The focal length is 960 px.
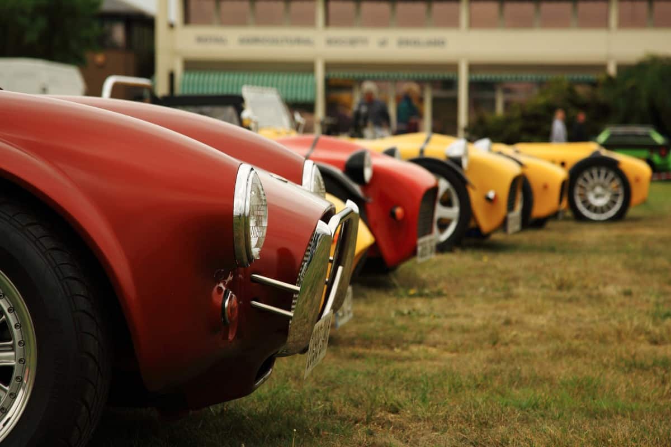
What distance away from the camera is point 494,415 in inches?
139

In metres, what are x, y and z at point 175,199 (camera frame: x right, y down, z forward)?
(-0.42, -0.06, 2.54)

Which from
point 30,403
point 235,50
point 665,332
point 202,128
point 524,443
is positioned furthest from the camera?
point 235,50

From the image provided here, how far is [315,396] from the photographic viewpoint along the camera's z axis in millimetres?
3793

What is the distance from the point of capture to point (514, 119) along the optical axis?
32.9 m

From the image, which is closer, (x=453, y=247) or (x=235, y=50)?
(x=453, y=247)

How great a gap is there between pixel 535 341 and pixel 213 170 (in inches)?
110

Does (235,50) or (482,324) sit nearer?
(482,324)

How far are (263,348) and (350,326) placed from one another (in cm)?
266

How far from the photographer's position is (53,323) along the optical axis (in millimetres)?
2393

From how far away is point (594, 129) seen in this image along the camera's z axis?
32688mm

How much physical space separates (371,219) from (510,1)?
38.4m

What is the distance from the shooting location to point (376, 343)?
4.89 meters

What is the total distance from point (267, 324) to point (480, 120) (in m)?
32.3

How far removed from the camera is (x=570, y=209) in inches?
494

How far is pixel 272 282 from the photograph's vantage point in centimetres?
267

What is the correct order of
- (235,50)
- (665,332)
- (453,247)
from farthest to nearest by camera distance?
(235,50) > (453,247) > (665,332)

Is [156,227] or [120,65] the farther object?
[120,65]

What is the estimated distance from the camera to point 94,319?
2.45 m

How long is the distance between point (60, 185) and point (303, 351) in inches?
37.6

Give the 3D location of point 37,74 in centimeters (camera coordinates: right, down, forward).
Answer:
(-704, -353, 2270)

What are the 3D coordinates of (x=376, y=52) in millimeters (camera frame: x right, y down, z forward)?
(1776, -7510, 42156)

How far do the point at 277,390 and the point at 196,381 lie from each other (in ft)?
3.96
